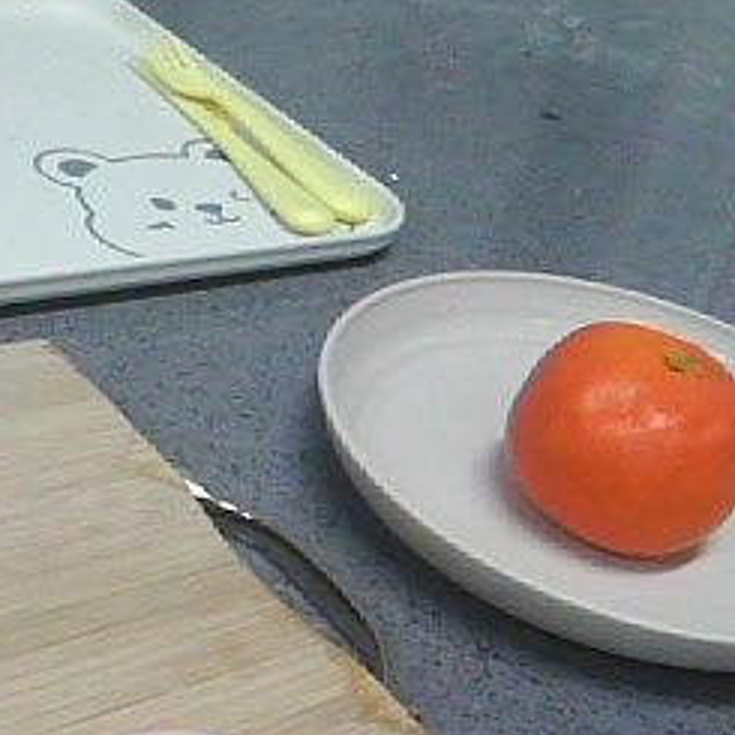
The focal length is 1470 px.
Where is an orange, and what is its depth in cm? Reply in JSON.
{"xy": [625, 436], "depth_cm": 40.6}
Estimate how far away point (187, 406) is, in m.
0.461
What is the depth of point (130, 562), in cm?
36.7
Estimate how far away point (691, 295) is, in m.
0.613
